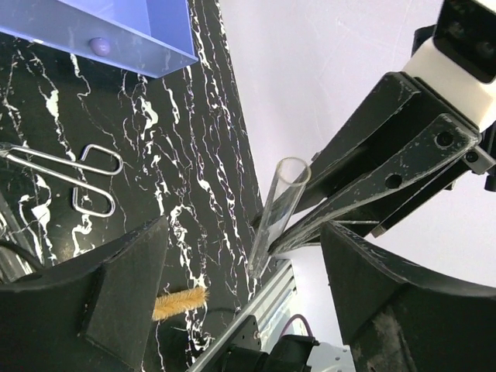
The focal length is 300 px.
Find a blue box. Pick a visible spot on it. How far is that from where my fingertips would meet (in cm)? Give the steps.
Where the fingertips would meet: at (245, 228), depth: about 14.9 cm
Blue box: at (143, 38), depth: about 31.3 cm
Forward = object depth - fingertip depth = 31.3 - 14.9 = 16.4 cm
Right of the fingertips: about -10.8 cm
Down from the fingertips: about -17.7 cm
Total distance = sqrt(forward^2 + right^2 + down^2) = sqrt(16.4^2 + (-10.8)^2 + (-17.7)^2) = 26.4 cm
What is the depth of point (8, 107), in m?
0.263
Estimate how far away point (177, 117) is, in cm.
45.2
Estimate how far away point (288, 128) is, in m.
0.661
